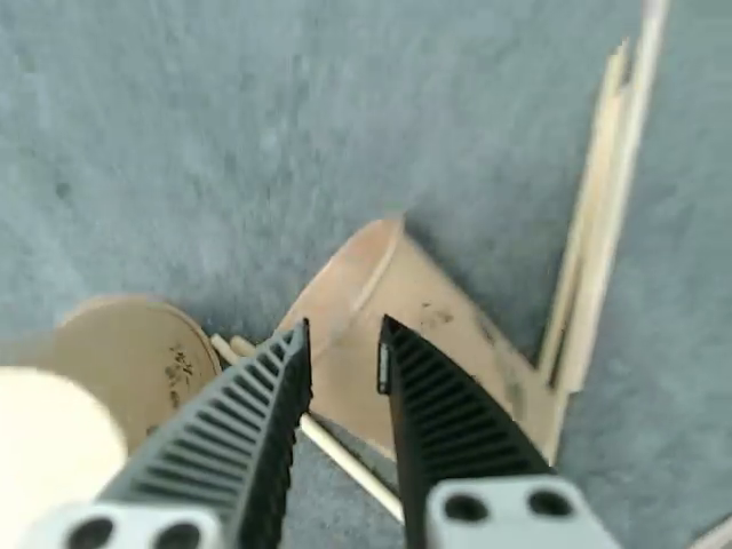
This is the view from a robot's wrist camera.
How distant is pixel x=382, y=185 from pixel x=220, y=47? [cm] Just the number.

8.8

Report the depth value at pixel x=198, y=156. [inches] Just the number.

8.4

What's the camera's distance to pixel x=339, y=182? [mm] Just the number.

217

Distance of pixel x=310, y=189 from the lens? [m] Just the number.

0.216

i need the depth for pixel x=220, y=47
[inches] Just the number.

8.4

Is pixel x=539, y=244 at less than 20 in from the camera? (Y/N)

Y

